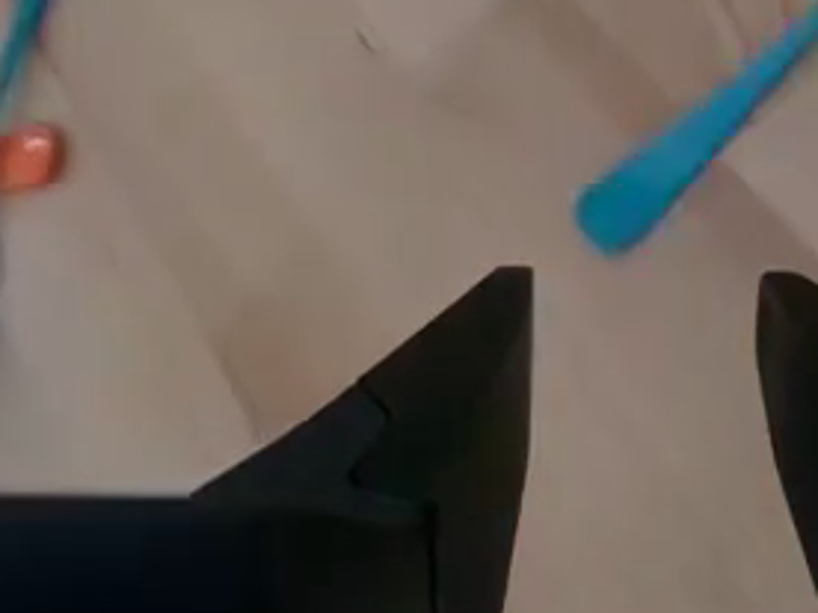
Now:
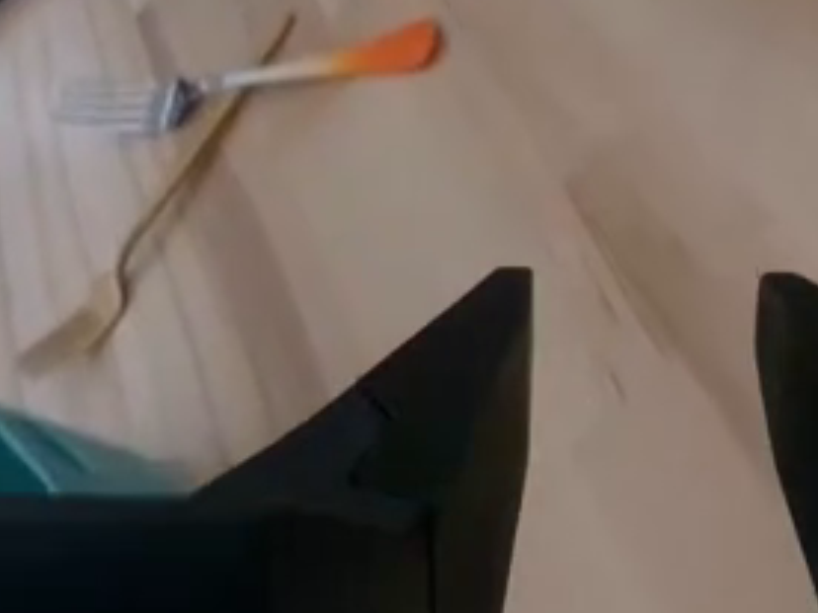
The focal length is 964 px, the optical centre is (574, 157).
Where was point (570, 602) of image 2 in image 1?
out of view
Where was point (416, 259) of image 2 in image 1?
[44, 435]
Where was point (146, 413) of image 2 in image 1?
out of view
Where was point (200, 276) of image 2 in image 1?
out of view
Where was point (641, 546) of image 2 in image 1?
out of view
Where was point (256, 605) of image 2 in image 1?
on the gripper
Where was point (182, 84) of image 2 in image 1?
out of view
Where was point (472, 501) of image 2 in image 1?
on the gripper
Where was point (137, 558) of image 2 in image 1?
on the gripper
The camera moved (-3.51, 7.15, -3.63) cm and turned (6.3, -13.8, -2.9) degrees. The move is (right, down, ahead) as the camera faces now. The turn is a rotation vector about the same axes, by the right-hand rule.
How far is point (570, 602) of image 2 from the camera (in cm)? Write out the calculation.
In image 1: out of view, so can't triangulate
Estimated depth ≈ 26.1 cm
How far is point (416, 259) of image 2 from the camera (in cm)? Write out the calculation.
In image 1: (44, 435)
Lens distortion: small
With the camera's turn undone = (44, 435) rotated by (-6.3, 13.8, 2.9) degrees = (289, 501)
Shift in y = 501 − 259 = 242 px
Pixels from centre = 501 − 157 = 344 px
Depth = (focal length × move down − pixels from centre × move ahead) ÷ shift = (964 × 7.15 − 344 × (-3.63)) ÷ 242 = (6892.6 − (-1248.72)) ÷ 242 = 8141.32 ÷ 242 = 33.6 cm
